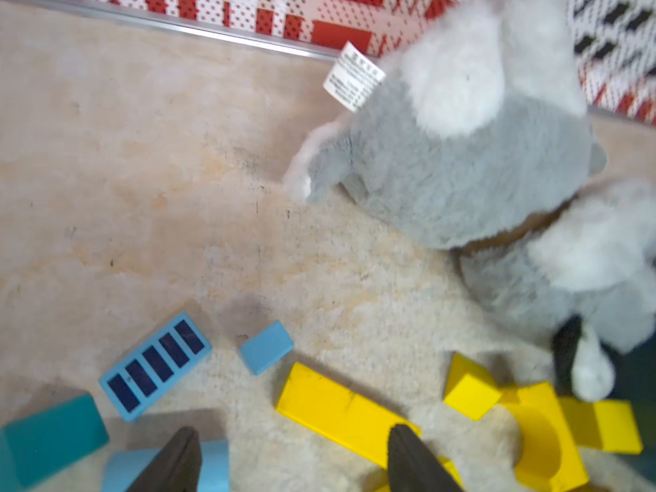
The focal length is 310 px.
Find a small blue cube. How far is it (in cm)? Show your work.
Position in the image: (270, 345)
Edges: (246, 363), (287, 334)
Apparent size = sqrt((287 - 246)^2 + (363 - 334)^2) = 50 px
Actual size: about 2.9 cm
Distance = focal length * actual size / apparent size = 310 * 2.9 / 50 = 18.0 cm
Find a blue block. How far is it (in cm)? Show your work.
Position in the image: (43, 443)
Edges: (19, 419), (52, 474)
Apparent size = sqrt((52 - 19)^2 + (474 - 419)^2) = 64 px
Actual size: about 3.0 cm
Distance = focal length * actual size / apparent size = 310 * 3.0 / 64 = 14.5 cm
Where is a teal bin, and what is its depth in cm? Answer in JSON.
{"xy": [643, 388], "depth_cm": 21.1}
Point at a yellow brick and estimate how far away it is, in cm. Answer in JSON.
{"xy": [316, 402], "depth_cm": 19.3}
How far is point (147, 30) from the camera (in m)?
0.29
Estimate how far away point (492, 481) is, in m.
0.21
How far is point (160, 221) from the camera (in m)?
0.23
